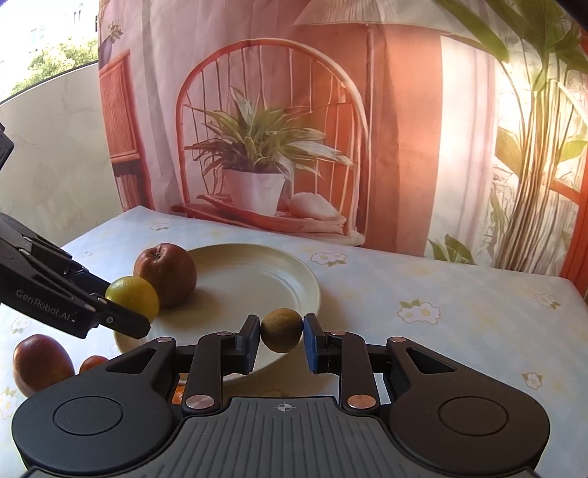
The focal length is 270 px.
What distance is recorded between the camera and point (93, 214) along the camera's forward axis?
2.877ft

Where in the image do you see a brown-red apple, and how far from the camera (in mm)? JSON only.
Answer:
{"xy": [165, 274], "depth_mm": 240}

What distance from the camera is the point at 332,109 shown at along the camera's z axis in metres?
0.37

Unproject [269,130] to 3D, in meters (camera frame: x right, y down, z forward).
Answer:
(-0.021, -0.215, 0.433)

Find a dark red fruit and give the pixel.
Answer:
[40, 361]

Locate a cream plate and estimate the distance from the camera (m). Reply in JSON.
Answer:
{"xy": [279, 265], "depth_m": 0.296}

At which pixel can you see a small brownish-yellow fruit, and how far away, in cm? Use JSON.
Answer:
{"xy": [282, 335], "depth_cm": 12.6}

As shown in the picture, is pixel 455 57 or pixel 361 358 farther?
pixel 455 57

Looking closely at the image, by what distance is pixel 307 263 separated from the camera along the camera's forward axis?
0.33m

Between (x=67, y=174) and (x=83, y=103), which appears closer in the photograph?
(x=83, y=103)

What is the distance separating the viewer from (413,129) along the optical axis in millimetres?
341

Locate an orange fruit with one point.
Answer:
(92, 361)

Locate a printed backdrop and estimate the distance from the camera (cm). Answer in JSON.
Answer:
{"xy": [294, 128], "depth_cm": 41.4}

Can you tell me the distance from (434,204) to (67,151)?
1123 millimetres

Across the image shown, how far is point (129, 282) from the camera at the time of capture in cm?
19.3

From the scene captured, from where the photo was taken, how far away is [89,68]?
0.61 m

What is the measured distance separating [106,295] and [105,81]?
2.334 feet

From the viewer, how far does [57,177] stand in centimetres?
73.6

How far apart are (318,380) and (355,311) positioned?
0.282 feet

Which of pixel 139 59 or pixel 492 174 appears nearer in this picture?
pixel 492 174

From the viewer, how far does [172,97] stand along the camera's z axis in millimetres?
481

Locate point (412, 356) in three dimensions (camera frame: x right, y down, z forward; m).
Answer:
(0.043, 0.033, 0.080)

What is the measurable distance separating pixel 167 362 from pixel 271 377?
0.444 ft
